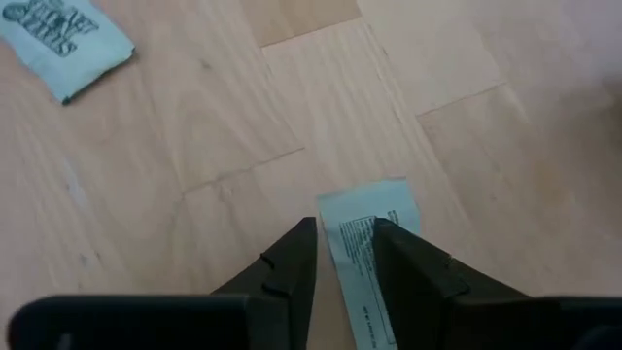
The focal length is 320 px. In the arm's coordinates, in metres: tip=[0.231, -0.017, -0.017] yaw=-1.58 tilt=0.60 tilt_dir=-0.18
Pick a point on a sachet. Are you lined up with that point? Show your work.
Sachet: at (355, 233)
Going straight down, the gripper lands at: (342, 229)
Error right in the picture: about 0.004 m
Error up in the picture: about -0.002 m
Picture right, in the arm's axes = (cos(yaw), sin(yaw)) = (cos(-1.58), sin(-1.58)) = (-0.009, -1.000)
Picture up, in the arm's axes = (-sin(yaw), cos(yaw)) = (1.000, -0.009)
Move = error right * picture right + error up * picture up = 0.004 * (-0.009, -1.000) + (-0.002) * (1.000, -0.009) = (-0.002, -0.004) m
New position = tip + move = (0.231, -0.017) + (-0.002, -0.004) = (0.229, -0.021) m
Length of the move = sqrt((-0.002)^2 + (-0.004)^2) = 0.004 m
Lined up (within 0.02 m)? 0.004 < 0.02, so yes
